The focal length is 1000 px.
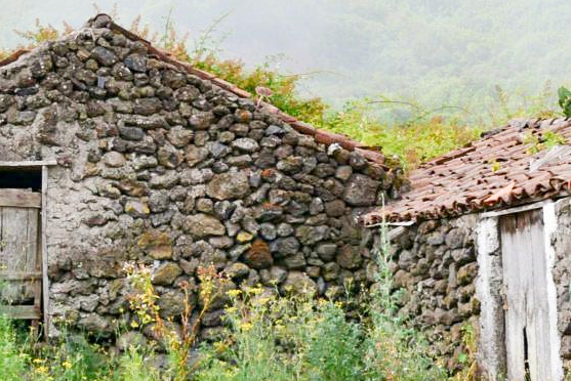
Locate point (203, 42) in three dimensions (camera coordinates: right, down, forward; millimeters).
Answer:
(-1186, -2146, 14549)

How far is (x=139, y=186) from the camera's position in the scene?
1122 cm

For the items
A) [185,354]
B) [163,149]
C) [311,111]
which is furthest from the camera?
[311,111]

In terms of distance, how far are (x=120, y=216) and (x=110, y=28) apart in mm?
2155

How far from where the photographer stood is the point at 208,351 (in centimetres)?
1080

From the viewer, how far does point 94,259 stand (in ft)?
36.0

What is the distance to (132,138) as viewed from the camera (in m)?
11.3

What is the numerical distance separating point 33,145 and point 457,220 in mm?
4654

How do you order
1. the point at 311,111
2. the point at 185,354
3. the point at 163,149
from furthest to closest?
1. the point at 311,111
2. the point at 163,149
3. the point at 185,354

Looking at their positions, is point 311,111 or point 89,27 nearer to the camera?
point 89,27

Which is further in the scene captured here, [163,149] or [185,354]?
[163,149]

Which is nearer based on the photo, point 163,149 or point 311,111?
point 163,149

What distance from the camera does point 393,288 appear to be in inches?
453

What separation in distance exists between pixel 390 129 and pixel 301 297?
5.05 m

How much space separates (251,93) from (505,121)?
421 cm

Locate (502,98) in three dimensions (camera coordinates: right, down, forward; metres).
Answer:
(3.35, -1.41, 15.34)

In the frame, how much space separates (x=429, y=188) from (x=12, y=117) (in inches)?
188

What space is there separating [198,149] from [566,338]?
4886 millimetres

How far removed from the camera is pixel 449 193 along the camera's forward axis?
429 inches

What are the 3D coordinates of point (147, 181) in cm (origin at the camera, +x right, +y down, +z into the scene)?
(-155, -10, 1127)

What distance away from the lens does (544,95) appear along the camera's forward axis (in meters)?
14.3

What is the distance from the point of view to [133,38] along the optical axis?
1144 centimetres

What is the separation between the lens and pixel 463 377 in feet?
32.3
